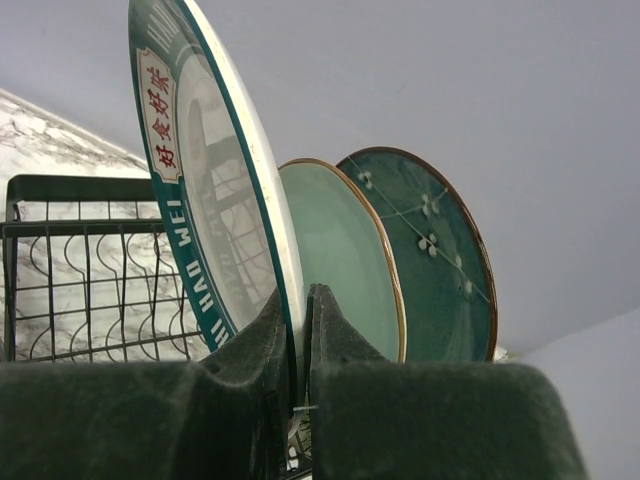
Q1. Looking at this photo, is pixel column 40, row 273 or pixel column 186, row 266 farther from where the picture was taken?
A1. Pixel column 40, row 273

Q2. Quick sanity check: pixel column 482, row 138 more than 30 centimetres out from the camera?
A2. Yes

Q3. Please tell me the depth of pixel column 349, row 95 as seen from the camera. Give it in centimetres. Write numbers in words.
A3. Forty-nine centimetres

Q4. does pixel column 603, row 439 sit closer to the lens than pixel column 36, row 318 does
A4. No

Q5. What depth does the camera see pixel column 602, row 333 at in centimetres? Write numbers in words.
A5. Sixty-eight centimetres

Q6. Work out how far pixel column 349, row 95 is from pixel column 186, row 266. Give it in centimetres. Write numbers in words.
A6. Thirty-three centimetres

